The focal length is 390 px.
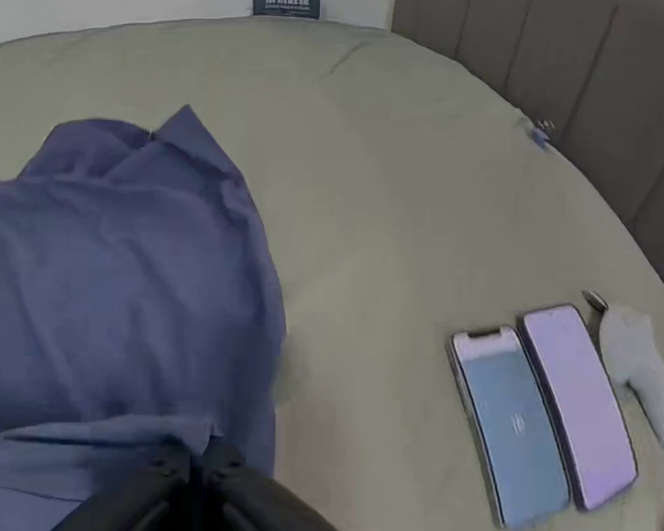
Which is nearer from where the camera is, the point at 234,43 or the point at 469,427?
the point at 469,427

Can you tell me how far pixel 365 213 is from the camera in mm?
352

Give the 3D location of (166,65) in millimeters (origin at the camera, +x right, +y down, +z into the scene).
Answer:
(-240, -321, 526)

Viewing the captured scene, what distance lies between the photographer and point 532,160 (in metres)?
0.466

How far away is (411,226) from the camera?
1.162 ft

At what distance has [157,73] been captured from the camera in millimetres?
499

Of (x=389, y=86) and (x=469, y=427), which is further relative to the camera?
(x=389, y=86)

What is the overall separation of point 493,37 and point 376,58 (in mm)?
216

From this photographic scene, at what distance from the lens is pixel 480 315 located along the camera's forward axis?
308 millimetres

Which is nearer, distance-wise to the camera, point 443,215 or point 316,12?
point 443,215

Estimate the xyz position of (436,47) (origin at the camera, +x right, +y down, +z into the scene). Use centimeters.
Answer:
(24.8, -44.3, 74.4)

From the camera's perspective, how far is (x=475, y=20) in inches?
24.44

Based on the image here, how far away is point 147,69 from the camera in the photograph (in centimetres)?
50.7

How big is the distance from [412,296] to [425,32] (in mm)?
716

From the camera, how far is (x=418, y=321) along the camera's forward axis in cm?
29.1

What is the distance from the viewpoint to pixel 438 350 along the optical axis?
279 millimetres

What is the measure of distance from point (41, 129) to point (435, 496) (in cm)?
52.9

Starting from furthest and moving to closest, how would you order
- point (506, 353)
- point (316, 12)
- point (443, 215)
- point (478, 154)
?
point (316, 12), point (478, 154), point (443, 215), point (506, 353)

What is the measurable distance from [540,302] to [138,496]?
1.143ft

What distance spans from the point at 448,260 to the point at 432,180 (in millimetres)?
106

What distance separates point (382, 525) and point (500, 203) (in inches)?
12.90

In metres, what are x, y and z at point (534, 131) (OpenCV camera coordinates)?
(0.294, -0.178, 0.499)

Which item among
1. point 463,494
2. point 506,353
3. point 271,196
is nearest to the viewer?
point 463,494
